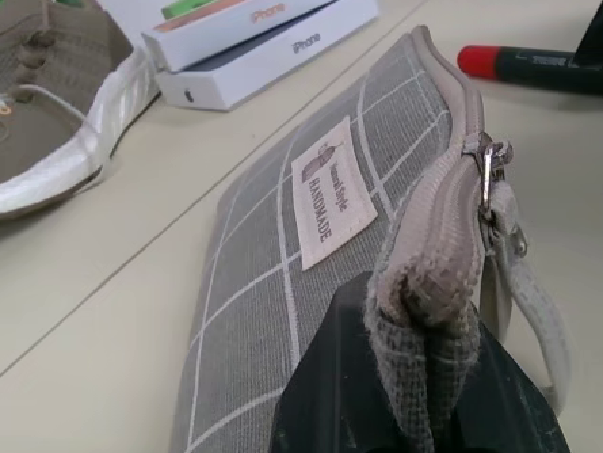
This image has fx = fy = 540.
Operator: Camera-to-surface at (273, 181) range? Give it in mm.
Robot: Looks like 189 mm.
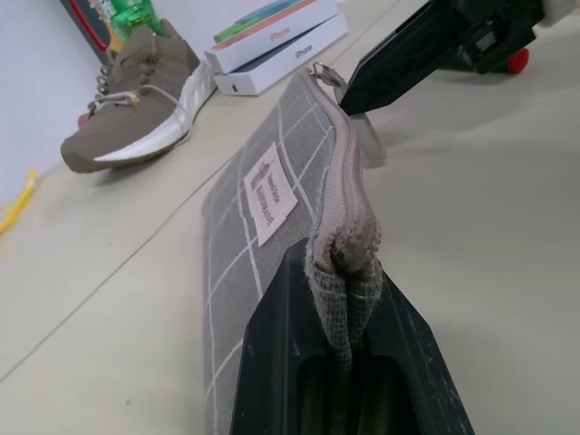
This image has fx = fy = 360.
Operator: Camera-to-surface at (474, 15) range? Give it in mm.
Robot: Looks like 165 mm.
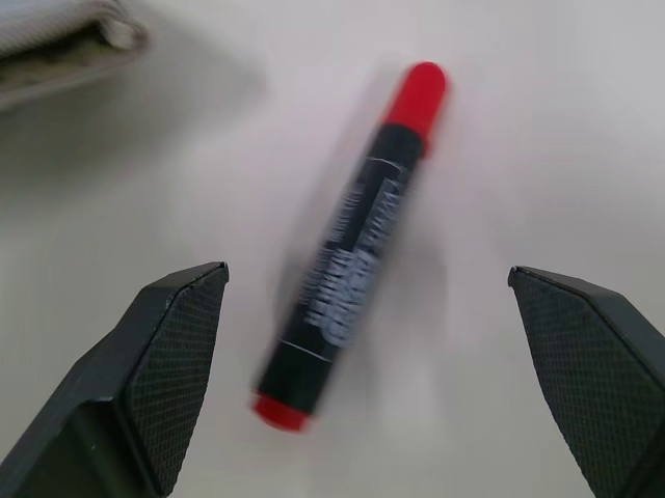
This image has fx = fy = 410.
Operator: Camera-to-surface at (437, 362) range? Give it in mm.
Robot: Looks like 115 mm.
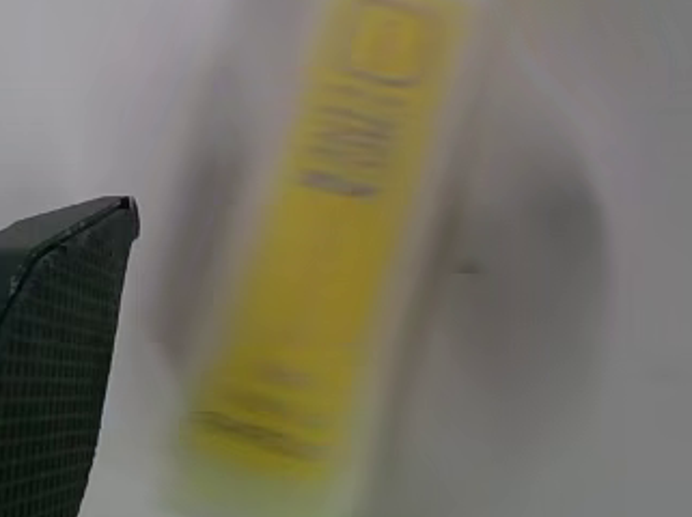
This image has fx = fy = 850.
Operator: Camera-to-surface at (574, 130) range? Give it in mm.
Robot: Looks like 123 mm.
